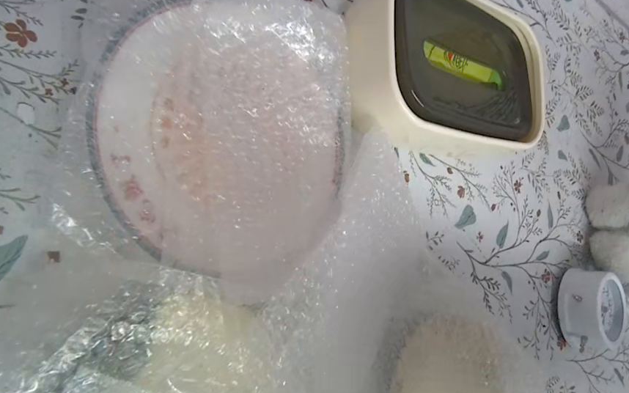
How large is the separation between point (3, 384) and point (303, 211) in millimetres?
197

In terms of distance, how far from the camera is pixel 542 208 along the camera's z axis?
533 mm

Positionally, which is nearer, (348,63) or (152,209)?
(152,209)

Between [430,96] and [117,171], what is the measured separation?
229mm

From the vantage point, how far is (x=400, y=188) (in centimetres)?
42.0

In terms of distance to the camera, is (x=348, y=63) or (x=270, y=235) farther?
(x=348, y=63)

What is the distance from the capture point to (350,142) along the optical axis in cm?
39.3

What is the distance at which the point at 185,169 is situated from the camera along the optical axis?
1.045 feet

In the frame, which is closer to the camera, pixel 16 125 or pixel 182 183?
pixel 16 125

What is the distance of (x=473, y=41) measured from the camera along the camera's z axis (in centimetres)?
41.7

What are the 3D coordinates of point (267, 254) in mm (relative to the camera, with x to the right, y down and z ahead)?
(-32, 38, 347)

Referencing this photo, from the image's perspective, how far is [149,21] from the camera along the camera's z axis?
1.037ft

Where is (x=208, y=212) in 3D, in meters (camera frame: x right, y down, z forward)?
(-0.068, 0.009, 0.325)

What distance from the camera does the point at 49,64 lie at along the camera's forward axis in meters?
0.290

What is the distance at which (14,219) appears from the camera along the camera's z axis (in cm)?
27.7

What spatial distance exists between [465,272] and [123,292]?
301 mm

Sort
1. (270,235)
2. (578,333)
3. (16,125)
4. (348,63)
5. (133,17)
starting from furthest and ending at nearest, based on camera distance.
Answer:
(578,333) → (348,63) → (270,235) → (133,17) → (16,125)

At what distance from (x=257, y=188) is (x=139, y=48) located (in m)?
0.110

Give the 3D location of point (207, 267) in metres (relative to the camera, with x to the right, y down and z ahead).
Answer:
(-0.068, 0.042, 0.323)

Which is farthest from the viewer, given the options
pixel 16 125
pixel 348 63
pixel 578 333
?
pixel 578 333

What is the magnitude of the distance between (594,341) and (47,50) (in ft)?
1.860

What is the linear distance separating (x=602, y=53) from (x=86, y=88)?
647 millimetres

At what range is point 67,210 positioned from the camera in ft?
0.864
